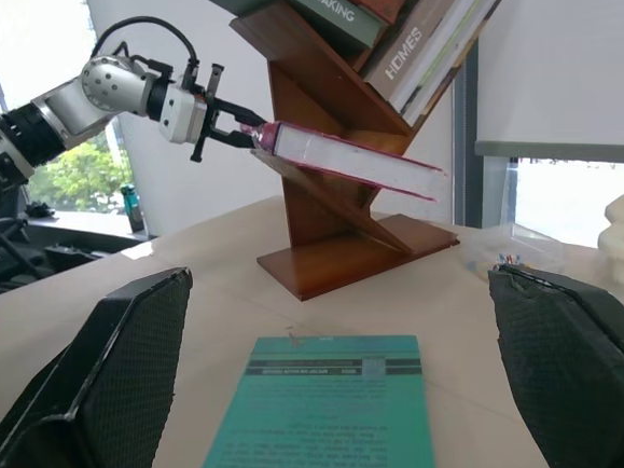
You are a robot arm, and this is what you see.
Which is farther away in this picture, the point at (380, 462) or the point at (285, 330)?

point at (285, 330)

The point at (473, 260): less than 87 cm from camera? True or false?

True.

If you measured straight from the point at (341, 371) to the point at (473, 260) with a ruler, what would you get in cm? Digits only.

27.1

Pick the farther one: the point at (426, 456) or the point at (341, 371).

point at (341, 371)

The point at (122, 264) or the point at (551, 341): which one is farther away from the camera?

point at (122, 264)

